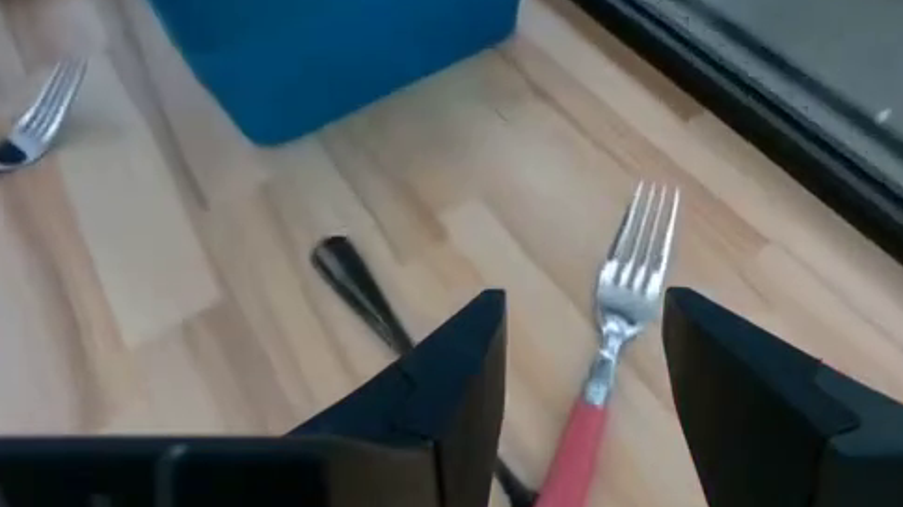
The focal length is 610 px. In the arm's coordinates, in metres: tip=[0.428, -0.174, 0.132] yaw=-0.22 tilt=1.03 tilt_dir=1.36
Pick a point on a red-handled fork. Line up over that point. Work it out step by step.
Red-handled fork: at (633, 271)
Where the gripper would land: (571, 487)
Error right in the picture ≈ 0.031 m
Error up in the picture ≈ 0.091 m
Picture right, in the arm's axes = (cos(yaw), sin(yaw)) = (cos(-0.22), sin(-0.22)) = (0.976, -0.218)
Picture up, in the arm's axes = (-sin(yaw), cos(yaw)) = (0.218, 0.976)
Move = error right * picture right + error up * picture up = 0.031 * (0.976, -0.218) + 0.091 * (0.218, 0.976) = (0.050, 0.082) m
Goal = tip + move = (0.428, -0.174) + (0.050, 0.082) = (0.478, -0.092) m
Distance to move = sqrt(0.050^2 + 0.082^2) = 0.096 m
Lined up already (within 0.02 m)? 0.096 >= 0.02, so no
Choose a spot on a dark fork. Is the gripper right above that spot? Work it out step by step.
Dark fork: at (339, 265)
Where the gripper would land: (571, 487)
Error right in the picture ≈ -0.100 m
Error up in the picture ≈ 0.091 m
Picture right, in the arm's axes = (cos(yaw), sin(yaw)) = (cos(-0.22), sin(-0.22)) = (0.976, -0.218)
Picture up, in the arm's axes = (-sin(yaw), cos(yaw)) = (0.218, 0.976)
Move = error right * picture right + error up * picture up = -0.100 * (0.976, -0.218) + 0.091 * (0.218, 0.976) = (-0.078, 0.111) m
Goal = tip + move = (0.428, -0.174) + (-0.078, 0.111) = (0.350, -0.063) m
Distance to move = sqrt((-0.078)^2 + 0.111^2) = 0.136 m
Lined up (within 0.02 m)? 0.136 >= 0.02, so no
